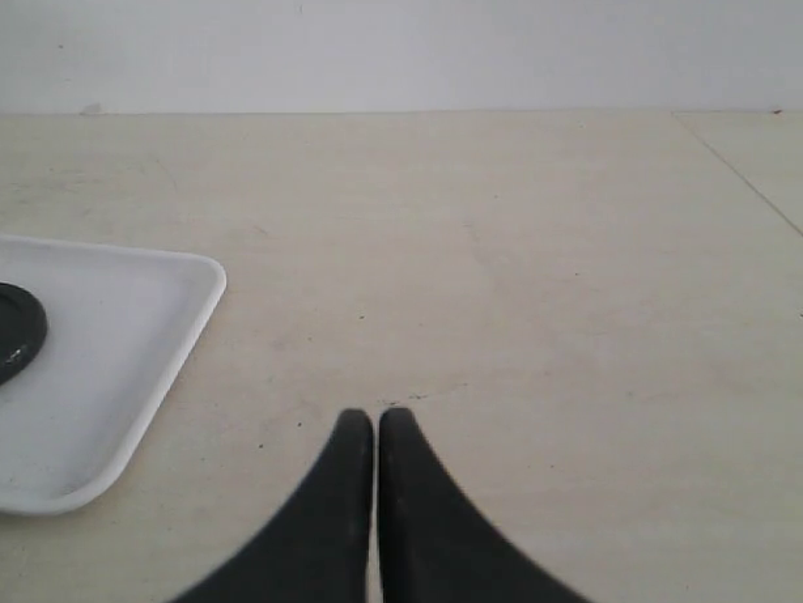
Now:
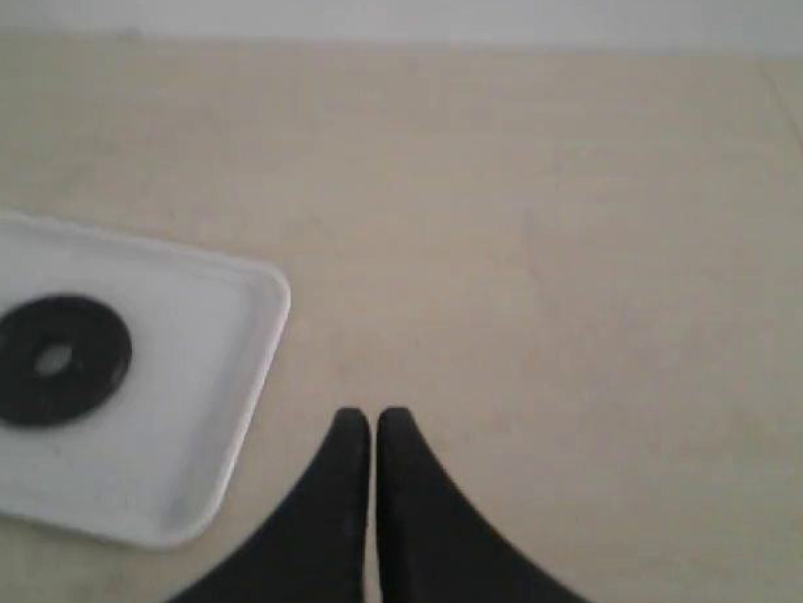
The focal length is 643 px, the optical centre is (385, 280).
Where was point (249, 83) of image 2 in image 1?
[204, 147]
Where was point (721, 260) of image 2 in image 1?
[674, 248]
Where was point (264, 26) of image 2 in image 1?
[222, 110]
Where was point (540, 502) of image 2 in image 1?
[509, 449]
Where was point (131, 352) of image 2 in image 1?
[46, 333]
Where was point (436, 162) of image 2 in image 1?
[382, 191]
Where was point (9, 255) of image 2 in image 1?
out of view
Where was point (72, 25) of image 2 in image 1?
[42, 117]
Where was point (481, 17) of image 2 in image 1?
[420, 92]
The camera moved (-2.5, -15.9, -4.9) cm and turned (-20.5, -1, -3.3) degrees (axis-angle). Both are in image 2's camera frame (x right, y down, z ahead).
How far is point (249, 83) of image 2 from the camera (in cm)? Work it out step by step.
Match in image 1: (204, 147)
Lens distortion: small
Without the rotation = (204, 147) rotated by (20.5, 1, 3.3) degrees = (205, -136)
Disparity in y = -136 - 83 = -219 px
Pixels from centre = -136 - 280 = -416 px
Depth = (focal length · move down - pixels from centre · move ahead) / disparity = (643 · (-15.9) - (-416) · (-4.9)) / (-219) = (-10223.7 - 2038.4) / (-219) = -12262.1 / (-219) = 56.0 cm
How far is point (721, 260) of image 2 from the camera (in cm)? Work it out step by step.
Match in image 1: (674, 248)
Lens distortion: small
Without the rotation = (674, 248) rotated by (20.5, 1, 3.3) degrees = (721, 21)
Disparity in y = 21 - 260 = -239 px
Pixels from centre = 21 - 280 = -259 px
Depth = (focal length · move down - pixels from centre · move ahead) / disparity = (643 · (-15.9) - (-259) · (-4.9)) / (-239) = (-10223.7 - 1269.1) / (-239) = -11492.8 / (-239) = 48.1 cm
